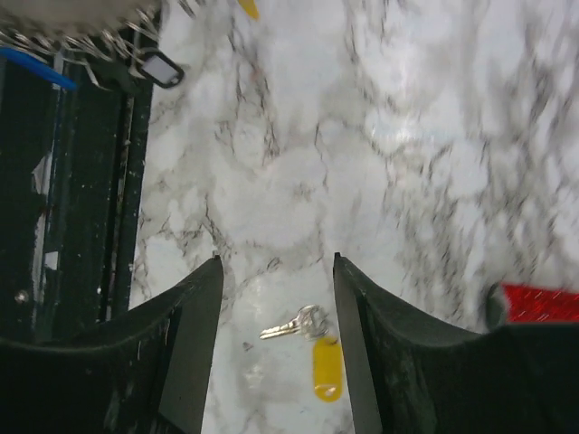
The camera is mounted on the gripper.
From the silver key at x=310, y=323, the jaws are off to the left as seen in the photo.
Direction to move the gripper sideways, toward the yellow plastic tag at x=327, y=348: right.
